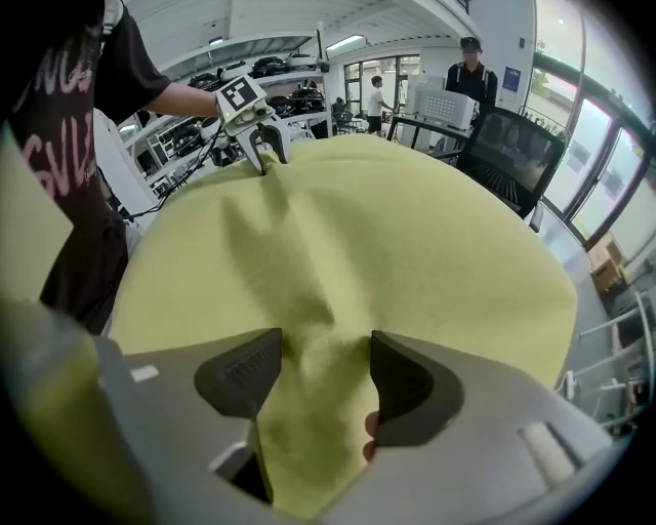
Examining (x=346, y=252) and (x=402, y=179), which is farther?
(x=402, y=179)

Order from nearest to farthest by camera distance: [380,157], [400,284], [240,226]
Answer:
[400,284] < [240,226] < [380,157]

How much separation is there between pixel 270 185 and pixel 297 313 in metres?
0.249

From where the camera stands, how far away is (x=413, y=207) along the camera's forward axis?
205mm

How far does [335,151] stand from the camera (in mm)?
351

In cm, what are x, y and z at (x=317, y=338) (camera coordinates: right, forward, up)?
(-1.0, 12.7, -7.2)

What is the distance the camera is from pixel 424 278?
145 mm

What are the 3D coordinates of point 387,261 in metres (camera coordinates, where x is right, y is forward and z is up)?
(0.064, 0.161, -0.006)

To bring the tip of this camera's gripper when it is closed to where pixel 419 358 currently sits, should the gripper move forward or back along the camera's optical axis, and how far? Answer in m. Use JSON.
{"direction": "back", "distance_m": 0.049}

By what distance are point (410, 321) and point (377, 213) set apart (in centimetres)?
14.1

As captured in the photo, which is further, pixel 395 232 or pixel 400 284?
pixel 395 232

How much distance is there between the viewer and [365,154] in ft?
1.047

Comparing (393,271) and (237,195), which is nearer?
(393,271)

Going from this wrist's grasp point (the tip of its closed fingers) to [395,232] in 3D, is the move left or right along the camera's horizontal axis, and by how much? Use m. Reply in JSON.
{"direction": "right", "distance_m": 0.090}

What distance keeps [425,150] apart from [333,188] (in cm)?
414.9

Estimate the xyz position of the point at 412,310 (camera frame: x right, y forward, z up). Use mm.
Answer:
(79, 131, -50)

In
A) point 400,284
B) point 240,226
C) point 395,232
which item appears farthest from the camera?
point 240,226

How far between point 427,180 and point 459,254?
0.165 meters

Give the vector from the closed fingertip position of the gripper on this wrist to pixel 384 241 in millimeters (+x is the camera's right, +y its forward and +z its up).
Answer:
(73, 70, 71)

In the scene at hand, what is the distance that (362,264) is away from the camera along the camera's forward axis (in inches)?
6.49

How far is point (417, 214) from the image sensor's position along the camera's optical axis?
0.643 feet

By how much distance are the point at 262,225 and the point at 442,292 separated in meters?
0.242

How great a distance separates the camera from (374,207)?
21.0cm

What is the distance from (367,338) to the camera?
13.0 centimetres

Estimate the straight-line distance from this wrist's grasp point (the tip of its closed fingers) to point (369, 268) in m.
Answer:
0.085

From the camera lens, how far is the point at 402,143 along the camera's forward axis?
3121mm

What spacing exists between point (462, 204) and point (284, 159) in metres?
0.368
